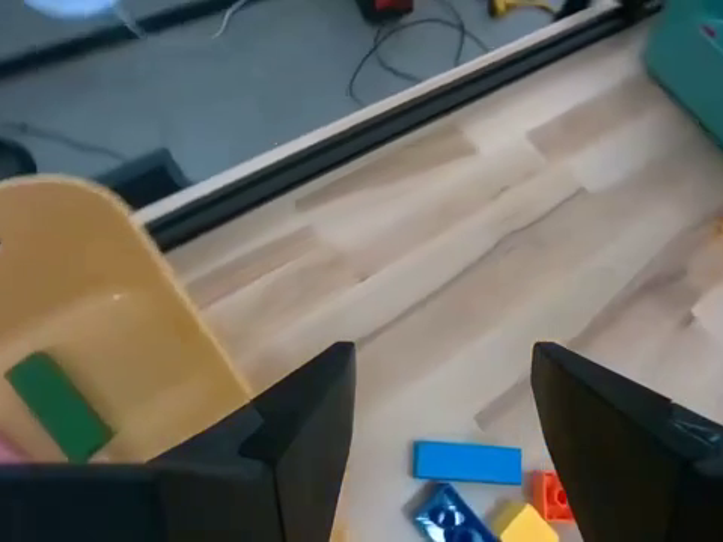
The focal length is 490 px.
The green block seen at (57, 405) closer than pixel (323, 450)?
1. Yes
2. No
2
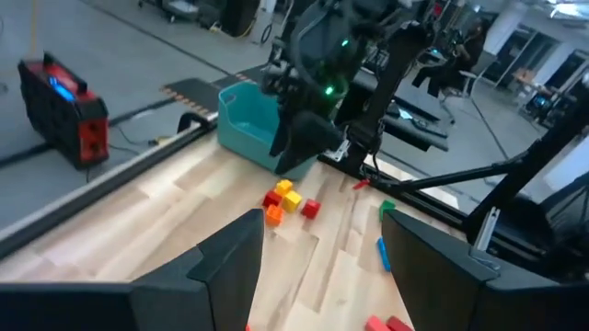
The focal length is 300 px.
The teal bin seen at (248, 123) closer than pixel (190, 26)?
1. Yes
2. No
1
